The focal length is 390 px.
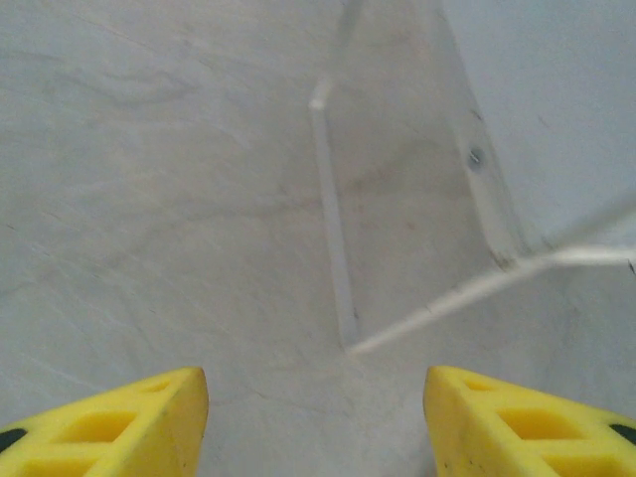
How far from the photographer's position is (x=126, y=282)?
0.235 metres

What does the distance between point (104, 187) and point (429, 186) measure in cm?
24.6

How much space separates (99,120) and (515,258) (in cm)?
28.1

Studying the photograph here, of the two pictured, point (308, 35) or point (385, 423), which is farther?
point (308, 35)

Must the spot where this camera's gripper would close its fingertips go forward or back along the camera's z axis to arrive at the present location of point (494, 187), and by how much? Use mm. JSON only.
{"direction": "forward", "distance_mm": 26}

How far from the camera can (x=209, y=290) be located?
0.245 metres

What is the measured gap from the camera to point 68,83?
0.924 ft

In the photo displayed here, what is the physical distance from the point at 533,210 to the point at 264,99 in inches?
10.05

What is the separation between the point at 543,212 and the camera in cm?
11.7

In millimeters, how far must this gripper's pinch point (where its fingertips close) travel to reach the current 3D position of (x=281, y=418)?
149

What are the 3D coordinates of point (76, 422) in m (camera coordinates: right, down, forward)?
(-0.041, 0.032, 0.067)

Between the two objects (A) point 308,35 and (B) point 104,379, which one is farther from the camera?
(A) point 308,35

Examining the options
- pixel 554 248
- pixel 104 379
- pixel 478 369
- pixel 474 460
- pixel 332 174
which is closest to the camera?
pixel 474 460

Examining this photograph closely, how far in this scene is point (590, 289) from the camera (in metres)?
0.324

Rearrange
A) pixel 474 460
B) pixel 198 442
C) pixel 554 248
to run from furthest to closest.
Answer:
pixel 554 248
pixel 198 442
pixel 474 460

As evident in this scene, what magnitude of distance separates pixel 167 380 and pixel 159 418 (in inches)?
0.61

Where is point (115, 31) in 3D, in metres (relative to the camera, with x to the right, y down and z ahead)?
(-0.159, -0.169, 0.313)

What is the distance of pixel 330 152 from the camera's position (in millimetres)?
316

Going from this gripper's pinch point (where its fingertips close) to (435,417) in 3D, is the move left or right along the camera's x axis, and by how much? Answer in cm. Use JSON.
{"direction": "right", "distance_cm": 2.6}

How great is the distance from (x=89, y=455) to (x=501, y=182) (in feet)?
0.394

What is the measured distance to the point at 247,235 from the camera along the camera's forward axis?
26.8 cm

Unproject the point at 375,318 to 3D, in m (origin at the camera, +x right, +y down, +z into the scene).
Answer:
(0.043, 0.053, 0.265)

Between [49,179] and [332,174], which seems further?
[332,174]

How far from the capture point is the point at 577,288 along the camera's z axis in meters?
0.321

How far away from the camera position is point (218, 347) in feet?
0.761

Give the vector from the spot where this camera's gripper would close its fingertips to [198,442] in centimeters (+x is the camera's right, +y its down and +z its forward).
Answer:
(-2.6, 1.1, -0.6)

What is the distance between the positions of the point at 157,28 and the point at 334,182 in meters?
0.200
